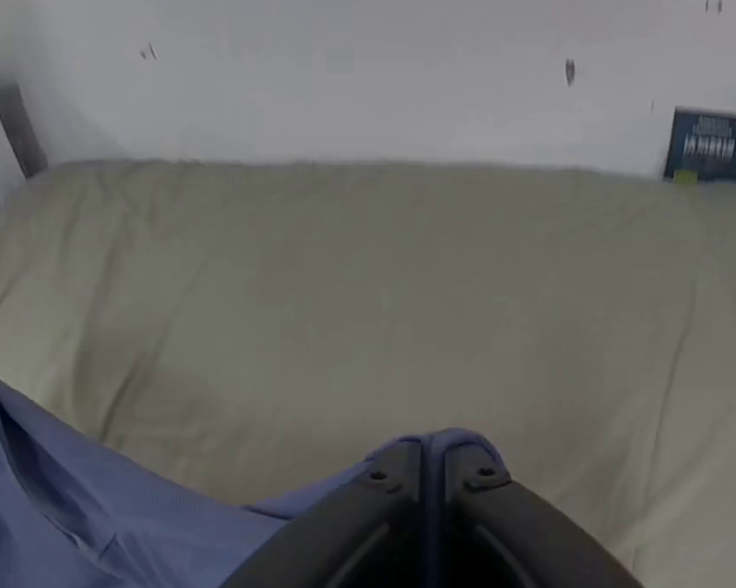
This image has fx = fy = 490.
Relative to the camera, pixel (41, 332) sits at a depth of 73.3 centimetres.
Pixel (288, 0) is at a depth of 88.5 centimetres.
Of pixel (433, 62) and pixel (671, 242), the more remote from the camera is pixel (433, 62).
Checking pixel (571, 267) against pixel (508, 135), the farther from the camera turns out to be pixel (508, 135).
The camera sees pixel (129, 237) at a depth of 91.0 centimetres.
The Euclidean distance from pixel (41, 332) to pixel (508, 135) measures 96.5 centimetres.
